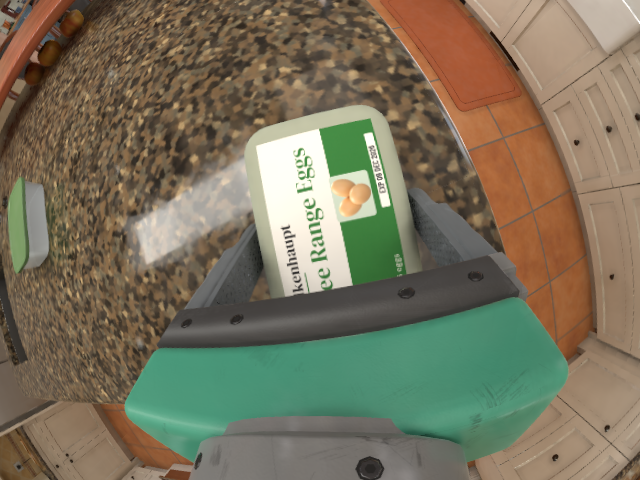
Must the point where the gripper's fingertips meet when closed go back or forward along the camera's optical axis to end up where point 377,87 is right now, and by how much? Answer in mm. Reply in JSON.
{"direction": "forward", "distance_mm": 41}

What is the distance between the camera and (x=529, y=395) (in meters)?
0.03

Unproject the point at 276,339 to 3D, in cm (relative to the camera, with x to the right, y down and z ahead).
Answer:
(-1.1, 2.6, 6.3)

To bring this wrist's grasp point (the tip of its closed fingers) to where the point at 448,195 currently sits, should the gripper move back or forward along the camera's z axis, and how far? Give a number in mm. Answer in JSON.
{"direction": "forward", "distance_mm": 36}

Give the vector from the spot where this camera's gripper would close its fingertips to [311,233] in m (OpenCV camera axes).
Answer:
(-0.016, 0.010, -0.038)

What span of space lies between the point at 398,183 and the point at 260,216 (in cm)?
8.3

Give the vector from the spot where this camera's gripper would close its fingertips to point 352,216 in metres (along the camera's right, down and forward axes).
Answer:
(0.007, 0.001, -0.041)

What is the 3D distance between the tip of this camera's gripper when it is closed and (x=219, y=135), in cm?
16.5

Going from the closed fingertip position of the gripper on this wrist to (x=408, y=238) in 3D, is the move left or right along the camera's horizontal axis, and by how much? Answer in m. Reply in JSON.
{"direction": "right", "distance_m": 0.039}

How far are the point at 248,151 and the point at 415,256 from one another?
0.390ft

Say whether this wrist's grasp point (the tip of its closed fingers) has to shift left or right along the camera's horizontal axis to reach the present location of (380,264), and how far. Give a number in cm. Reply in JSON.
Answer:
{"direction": "right", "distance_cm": 2.3}

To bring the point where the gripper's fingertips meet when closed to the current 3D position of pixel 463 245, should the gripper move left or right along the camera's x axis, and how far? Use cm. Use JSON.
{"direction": "right", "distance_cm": 4.7}

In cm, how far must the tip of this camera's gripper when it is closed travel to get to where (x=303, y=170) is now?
5.1

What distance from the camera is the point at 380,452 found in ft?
0.09

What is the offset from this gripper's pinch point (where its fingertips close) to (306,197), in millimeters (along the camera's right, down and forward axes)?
(-19, -10, -38)

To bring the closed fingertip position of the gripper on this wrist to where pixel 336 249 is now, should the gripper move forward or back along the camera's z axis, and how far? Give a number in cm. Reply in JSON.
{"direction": "back", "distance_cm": 4.0}

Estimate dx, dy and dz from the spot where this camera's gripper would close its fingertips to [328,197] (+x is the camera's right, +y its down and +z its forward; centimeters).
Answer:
(-0.6, -1.0, -4.0)

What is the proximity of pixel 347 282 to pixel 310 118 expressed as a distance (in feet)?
0.33

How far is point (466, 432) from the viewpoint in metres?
0.03

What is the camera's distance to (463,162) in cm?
21.8
